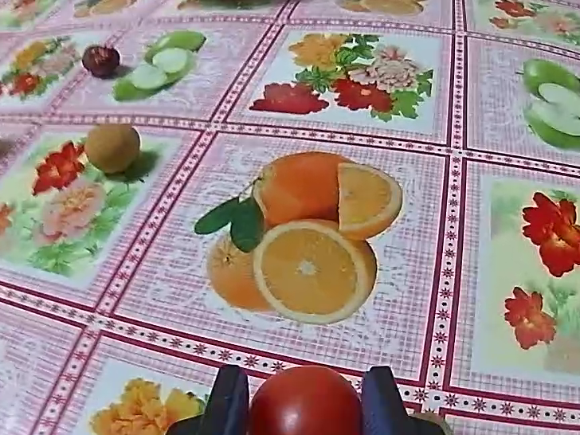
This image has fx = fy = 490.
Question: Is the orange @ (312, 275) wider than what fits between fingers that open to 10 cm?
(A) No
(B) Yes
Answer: A

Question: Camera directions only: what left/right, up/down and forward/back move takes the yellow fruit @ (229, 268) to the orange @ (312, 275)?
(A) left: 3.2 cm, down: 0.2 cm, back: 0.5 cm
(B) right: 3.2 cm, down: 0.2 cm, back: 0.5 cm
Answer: B

